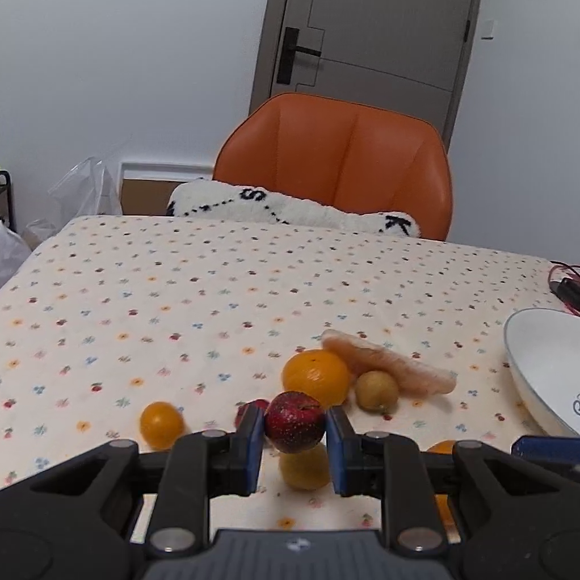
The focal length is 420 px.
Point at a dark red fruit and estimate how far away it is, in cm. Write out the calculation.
Pixel: (293, 421)
Opposite edges: (294, 391), (294, 452)
Span in pixels = 452 - 391 = 61 px
Physical span ≈ 2.3 cm
Distance = focal length × physical span / span in pixels = 420 × 2.3 / 61 = 15.8 cm
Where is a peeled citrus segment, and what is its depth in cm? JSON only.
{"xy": [416, 378], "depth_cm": 25.6}
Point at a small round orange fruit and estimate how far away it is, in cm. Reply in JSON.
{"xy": [160, 419], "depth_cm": 19.9}
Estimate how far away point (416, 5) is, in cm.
135.5
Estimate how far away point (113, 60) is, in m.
1.297
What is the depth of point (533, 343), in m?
0.322
